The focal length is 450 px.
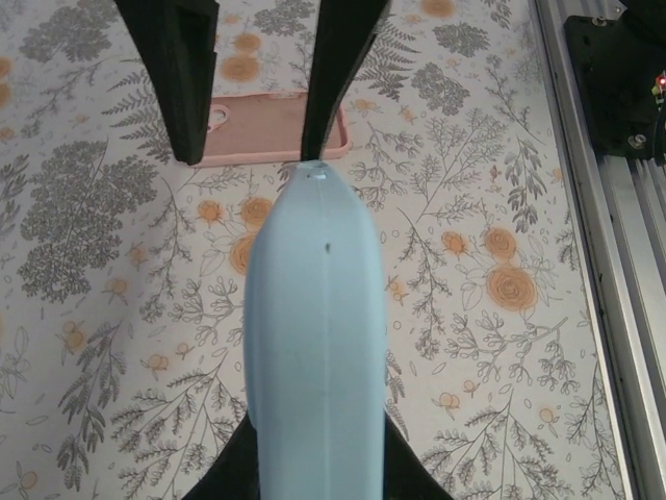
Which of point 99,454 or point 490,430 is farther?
point 490,430

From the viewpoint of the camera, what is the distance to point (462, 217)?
0.391m

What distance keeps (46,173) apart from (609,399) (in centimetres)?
47.5

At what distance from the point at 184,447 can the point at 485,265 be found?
0.856 feet

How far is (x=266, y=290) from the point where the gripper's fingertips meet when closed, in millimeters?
37

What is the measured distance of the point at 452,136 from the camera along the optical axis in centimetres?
43.5

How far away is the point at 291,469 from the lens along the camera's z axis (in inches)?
2.78

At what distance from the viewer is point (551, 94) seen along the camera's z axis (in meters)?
0.477

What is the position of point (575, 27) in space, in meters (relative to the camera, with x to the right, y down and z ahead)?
(0.273, -0.250, 0.517)

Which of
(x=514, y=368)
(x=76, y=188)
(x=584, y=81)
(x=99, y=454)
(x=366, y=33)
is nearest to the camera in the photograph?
(x=366, y=33)

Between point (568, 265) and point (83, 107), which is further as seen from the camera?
point (83, 107)

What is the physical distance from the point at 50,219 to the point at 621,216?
484mm

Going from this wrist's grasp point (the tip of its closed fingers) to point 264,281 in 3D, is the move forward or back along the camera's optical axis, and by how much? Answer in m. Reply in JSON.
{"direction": "back", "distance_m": 0.023}

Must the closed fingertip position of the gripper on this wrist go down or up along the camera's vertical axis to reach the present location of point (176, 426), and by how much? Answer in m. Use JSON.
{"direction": "down", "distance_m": 0.081}

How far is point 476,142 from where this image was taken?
43.4 cm

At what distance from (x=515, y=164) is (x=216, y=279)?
290 mm

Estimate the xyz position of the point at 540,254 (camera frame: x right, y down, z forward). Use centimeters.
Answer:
(17.1, 0.4, 38.1)

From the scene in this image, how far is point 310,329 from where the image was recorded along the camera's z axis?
71mm

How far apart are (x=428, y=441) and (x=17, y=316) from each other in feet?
1.126

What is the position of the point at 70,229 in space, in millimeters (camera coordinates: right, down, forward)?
(-210, -16, 347)

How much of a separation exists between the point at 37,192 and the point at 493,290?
38.0 cm

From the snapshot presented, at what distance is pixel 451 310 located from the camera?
1.143 feet

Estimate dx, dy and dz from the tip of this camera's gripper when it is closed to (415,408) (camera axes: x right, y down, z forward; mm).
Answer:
(60, 74, 215)

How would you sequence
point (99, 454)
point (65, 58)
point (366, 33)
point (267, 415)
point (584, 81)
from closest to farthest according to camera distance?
point (267, 415), point (366, 33), point (99, 454), point (65, 58), point (584, 81)

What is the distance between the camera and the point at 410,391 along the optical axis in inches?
12.42

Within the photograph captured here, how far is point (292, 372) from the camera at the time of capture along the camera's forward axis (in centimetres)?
7.0

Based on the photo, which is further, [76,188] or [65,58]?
[65,58]
